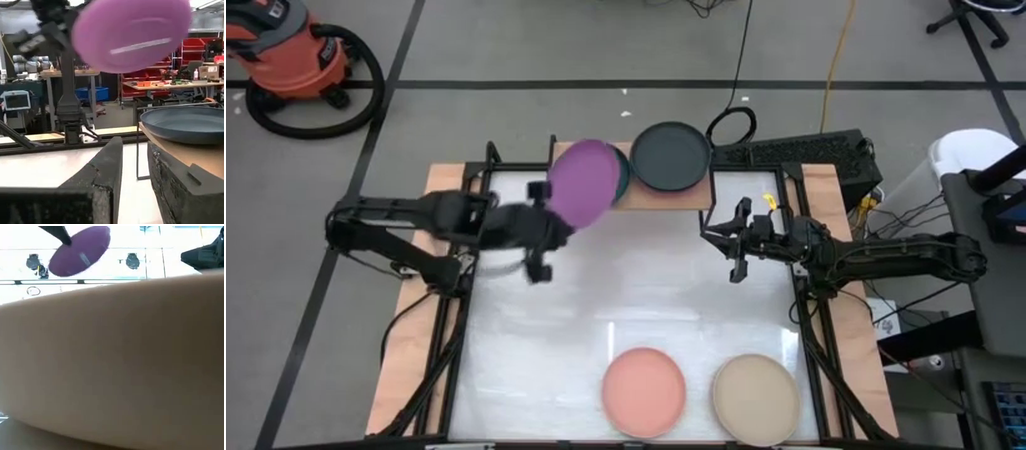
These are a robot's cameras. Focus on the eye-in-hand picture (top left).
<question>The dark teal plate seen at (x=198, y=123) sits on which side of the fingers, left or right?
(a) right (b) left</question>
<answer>a</answer>
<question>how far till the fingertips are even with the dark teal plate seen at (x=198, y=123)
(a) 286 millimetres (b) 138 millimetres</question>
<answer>a</answer>
